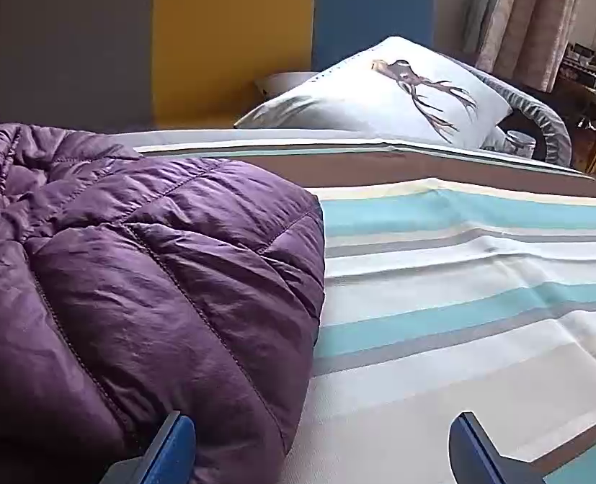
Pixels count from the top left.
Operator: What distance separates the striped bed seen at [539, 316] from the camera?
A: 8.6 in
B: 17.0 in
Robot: A
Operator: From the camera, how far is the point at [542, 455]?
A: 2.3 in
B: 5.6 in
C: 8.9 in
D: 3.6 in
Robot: B
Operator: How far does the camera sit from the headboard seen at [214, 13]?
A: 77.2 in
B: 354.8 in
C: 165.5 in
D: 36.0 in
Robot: D
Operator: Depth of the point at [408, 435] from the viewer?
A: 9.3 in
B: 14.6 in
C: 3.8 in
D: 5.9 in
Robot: D
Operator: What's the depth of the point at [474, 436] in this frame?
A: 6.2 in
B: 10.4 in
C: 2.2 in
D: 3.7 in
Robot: D
